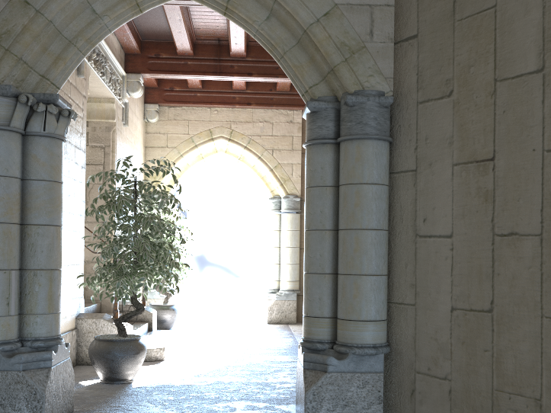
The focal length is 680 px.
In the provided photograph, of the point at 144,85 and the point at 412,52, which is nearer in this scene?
the point at 412,52

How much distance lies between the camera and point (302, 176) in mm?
9569

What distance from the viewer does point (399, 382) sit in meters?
3.42

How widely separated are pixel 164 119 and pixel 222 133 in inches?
31.7

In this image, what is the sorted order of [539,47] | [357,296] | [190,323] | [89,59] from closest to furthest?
[539,47]
[357,296]
[89,59]
[190,323]

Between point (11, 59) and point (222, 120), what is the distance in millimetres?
5933

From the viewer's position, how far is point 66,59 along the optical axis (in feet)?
11.9

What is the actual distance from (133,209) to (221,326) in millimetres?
4259

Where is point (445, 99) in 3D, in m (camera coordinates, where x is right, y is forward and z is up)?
(0.82, 3.27, 0.51)

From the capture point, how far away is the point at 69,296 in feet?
17.4

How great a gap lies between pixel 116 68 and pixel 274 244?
11.1ft

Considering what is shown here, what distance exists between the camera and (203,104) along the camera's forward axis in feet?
30.1

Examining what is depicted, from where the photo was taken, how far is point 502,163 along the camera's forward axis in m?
2.95

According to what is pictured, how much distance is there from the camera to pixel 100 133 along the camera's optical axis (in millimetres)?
7189

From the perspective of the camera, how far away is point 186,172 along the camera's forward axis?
30.9 ft

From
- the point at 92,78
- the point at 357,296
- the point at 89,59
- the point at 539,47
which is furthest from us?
the point at 92,78

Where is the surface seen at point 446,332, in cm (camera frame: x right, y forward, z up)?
(81, 317, -60)

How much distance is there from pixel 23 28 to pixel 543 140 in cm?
252

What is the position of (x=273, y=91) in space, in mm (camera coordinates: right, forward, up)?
(-29, 9238, 1550)

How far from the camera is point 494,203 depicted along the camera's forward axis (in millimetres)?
2969

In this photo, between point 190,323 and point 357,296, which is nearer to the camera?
point 357,296

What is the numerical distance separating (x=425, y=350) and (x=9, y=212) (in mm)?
2179

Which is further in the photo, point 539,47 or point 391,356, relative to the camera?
point 391,356
